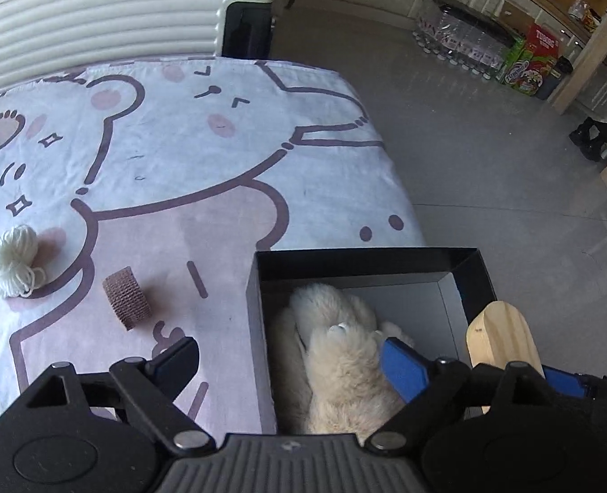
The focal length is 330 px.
(1) Work out how far the white suitcase near (111, 23) is from the camera's viewpoint. A rough figure will do. Reply in plain English.
Solution: Relative to the camera, the white suitcase near (111, 23) sits at a depth of 34 centimetres.
(2) Is the distance from the camera to the surface at (305, 11) greater than the distance to the black box near (464, 269)? Answer yes or no.
Solution: yes
(3) Would you say the bear-print cloth near (184, 153) is behind the surface at (543, 354), depth-wise, from the camera's view? Answer yes or no.
Solution: no
(4) What's the depth to the surface at (63, 77)? A rough figure will do. Reply in plain English.
Solution: Looking through the camera, the surface at (63, 77) is about 36 centimetres away.
